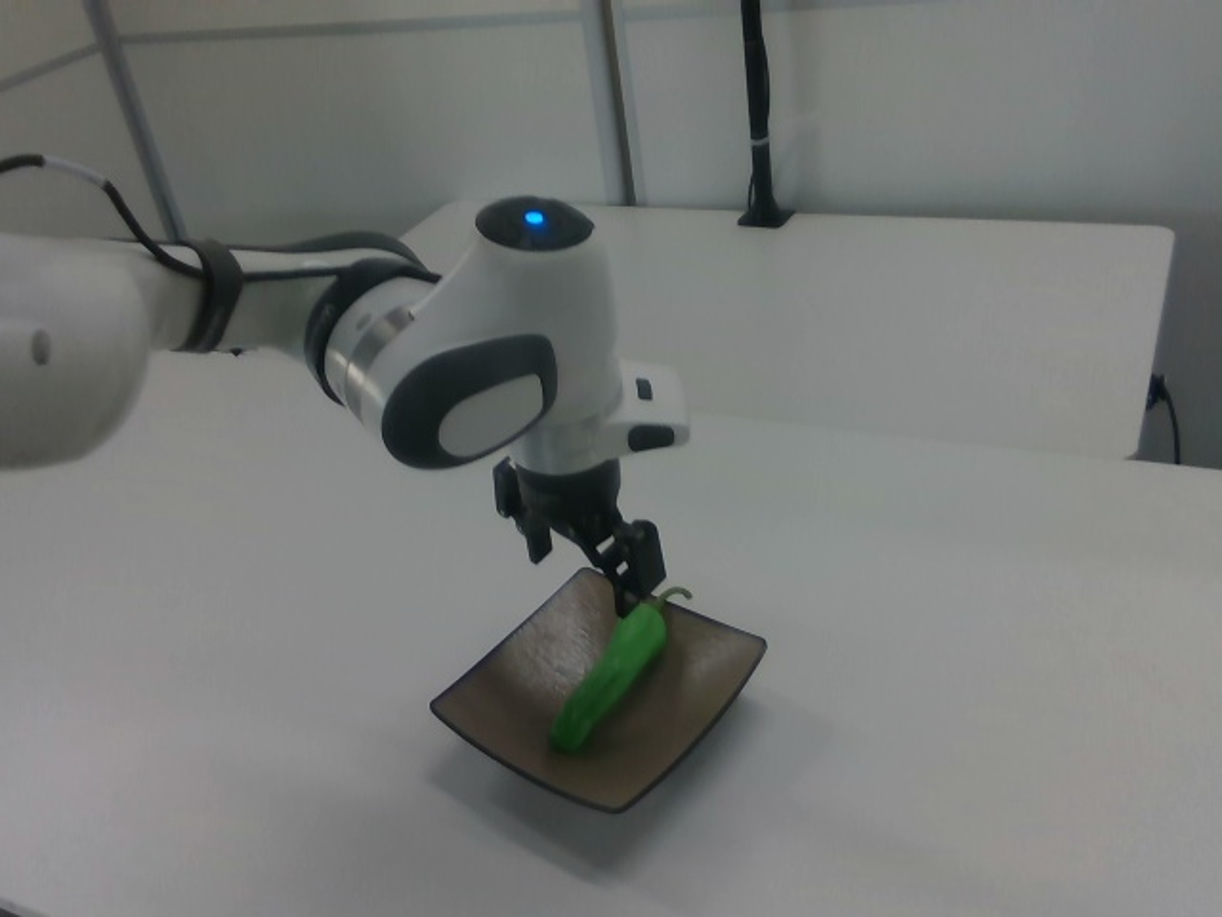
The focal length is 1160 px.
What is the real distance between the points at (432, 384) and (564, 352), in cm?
9.2
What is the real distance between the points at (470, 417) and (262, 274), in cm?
15.1
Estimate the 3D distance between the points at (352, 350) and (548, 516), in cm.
20.7
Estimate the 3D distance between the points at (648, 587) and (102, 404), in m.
0.435
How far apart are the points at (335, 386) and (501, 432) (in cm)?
10.5
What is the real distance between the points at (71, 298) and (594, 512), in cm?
39.9
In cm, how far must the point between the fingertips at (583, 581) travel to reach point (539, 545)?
4.6
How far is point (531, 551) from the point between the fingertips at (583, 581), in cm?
4.8
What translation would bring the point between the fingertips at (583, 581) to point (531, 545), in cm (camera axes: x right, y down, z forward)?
-4.1, -2.9, -0.1
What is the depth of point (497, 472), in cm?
88.4
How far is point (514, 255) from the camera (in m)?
0.656
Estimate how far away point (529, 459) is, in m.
0.772
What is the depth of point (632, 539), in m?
0.819
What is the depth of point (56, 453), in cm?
52.3
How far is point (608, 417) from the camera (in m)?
0.756
